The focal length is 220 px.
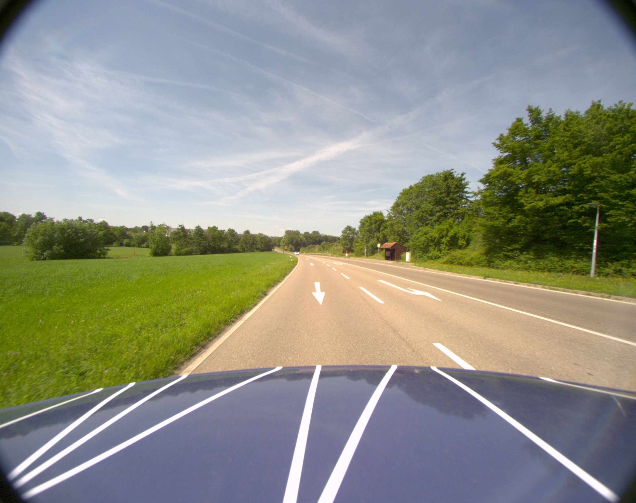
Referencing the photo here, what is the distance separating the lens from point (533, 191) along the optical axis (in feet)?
49.8

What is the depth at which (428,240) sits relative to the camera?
92.8 ft

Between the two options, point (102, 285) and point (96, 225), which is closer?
point (102, 285)

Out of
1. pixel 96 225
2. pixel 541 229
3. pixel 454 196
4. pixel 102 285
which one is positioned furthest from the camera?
pixel 96 225

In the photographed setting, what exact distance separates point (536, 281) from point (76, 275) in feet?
81.2

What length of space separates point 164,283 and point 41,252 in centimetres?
7491

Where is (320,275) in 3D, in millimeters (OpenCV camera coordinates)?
(107, 1511, 15701)

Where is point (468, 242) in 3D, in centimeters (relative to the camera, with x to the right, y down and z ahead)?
(1728, -134, 2585)

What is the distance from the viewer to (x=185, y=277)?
12567 millimetres

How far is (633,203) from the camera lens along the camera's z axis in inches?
457

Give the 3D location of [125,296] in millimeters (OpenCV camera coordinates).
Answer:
(-6624, 1448, 7634)

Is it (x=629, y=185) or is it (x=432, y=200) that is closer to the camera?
(x=629, y=185)

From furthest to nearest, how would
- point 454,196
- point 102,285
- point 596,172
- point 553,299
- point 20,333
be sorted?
point 454,196 > point 596,172 > point 102,285 > point 553,299 > point 20,333

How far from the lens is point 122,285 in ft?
32.3

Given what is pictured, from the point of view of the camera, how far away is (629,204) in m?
11.2

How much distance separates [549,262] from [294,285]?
17776mm

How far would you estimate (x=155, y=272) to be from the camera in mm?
14192

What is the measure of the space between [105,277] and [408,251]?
34009 mm

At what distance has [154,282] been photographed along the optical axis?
1050 cm

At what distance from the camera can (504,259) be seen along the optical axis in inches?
743

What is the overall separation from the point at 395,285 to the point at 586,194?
13670mm

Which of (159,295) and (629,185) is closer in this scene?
(159,295)

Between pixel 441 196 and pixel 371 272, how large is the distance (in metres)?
20.9
